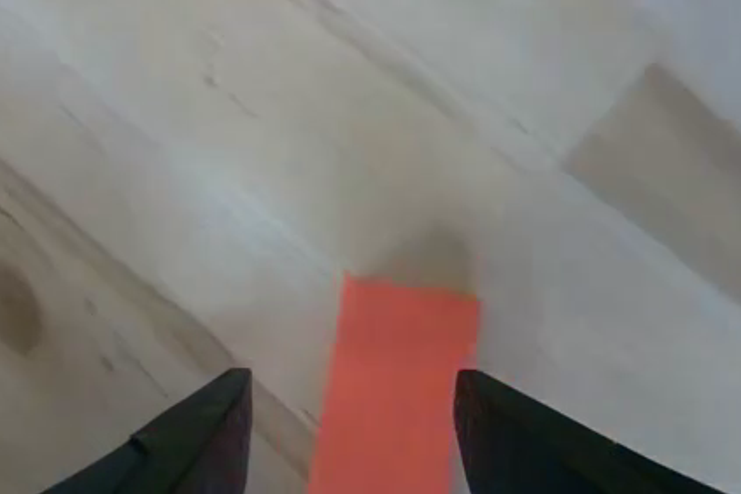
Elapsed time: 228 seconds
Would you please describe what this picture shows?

A slightly blurry view from above shows a flat orange-red rectangular object between two dark gripper fingers, over a pale surface with wood-like markings.

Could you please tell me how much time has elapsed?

The elapsed time is 228 seconds.

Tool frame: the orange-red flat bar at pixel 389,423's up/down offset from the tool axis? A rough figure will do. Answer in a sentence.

You need 1 cm down.

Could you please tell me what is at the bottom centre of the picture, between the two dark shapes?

A flat orange-red rectangular object

